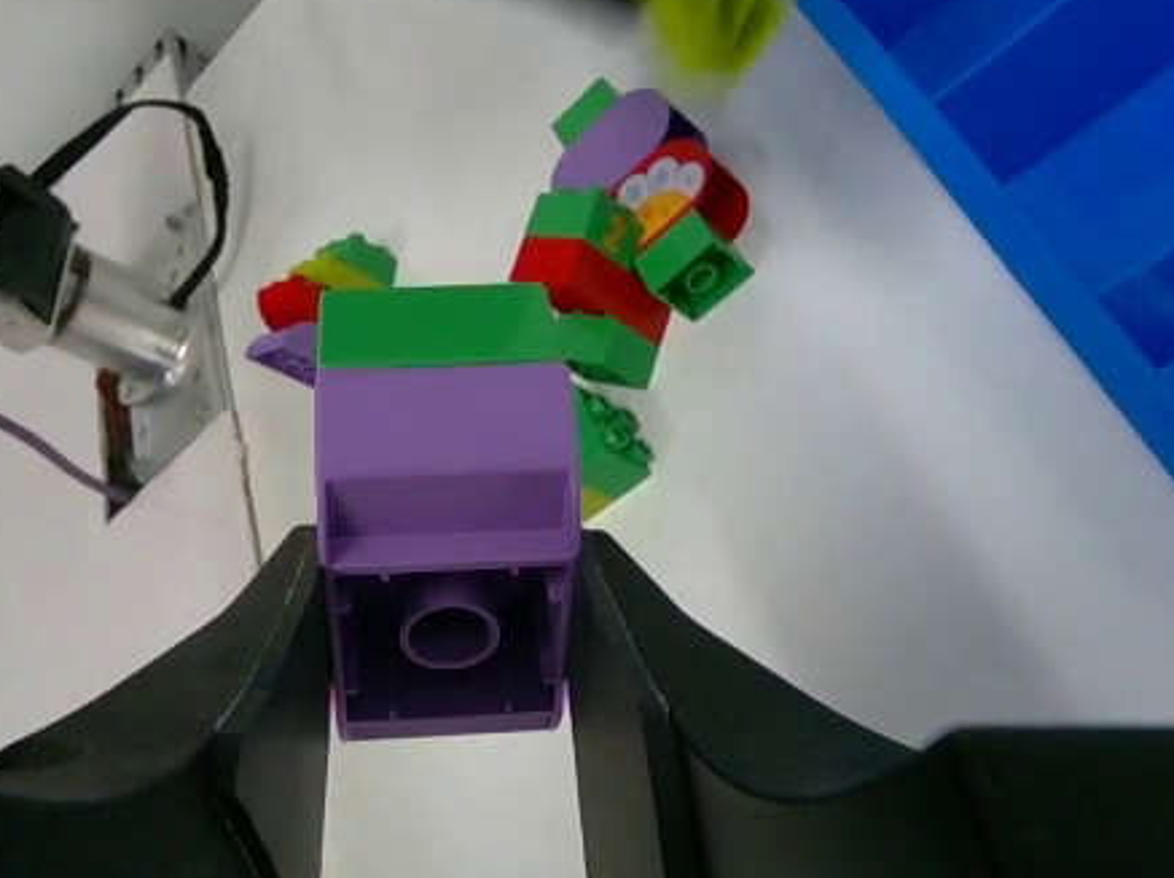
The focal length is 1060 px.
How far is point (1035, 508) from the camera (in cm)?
31.4
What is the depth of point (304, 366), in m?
0.53
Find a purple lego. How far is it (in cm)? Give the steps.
Position in the image: (444, 463)
Opposite edges: (319, 556), (580, 545)
Span in pixels = √((580 - 319)² + (556 - 545)²) = 261 px
True span ≈ 3.1 cm
Depth = focal length · true span / span in pixels = 1060 · 3.1 / 261 = 12.6 cm
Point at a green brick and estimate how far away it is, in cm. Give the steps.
Position in the image: (404, 323)
Opposite edges: (319, 330), (556, 322)
Span in pixels = √((556 - 319)² + (330 - 322)²) = 237 px
True span ≈ 3.0 cm
Depth = focal length · true span / span in pixels = 1060 · 3.0 / 237 = 13.4 cm
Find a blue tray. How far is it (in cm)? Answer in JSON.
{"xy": [1049, 14], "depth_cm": 28.8}
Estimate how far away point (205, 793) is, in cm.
7.0
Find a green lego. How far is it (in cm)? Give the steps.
Position in the image: (605, 350)
Opposite edges: (601, 383), (611, 319)
Span in pixels = √((611 - 601)² + (383 - 319)²) = 65 px
True span ≈ 2.7 cm
Depth = focal length · true span / span in pixels = 1060 · 2.7 / 65 = 44.0 cm
